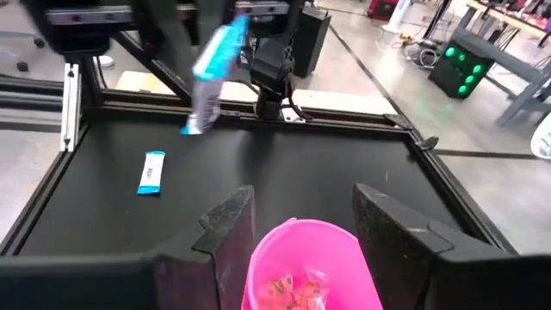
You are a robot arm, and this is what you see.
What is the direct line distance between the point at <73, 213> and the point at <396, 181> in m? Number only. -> 0.576
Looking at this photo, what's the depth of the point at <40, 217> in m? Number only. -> 0.383
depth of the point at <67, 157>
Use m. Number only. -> 0.466
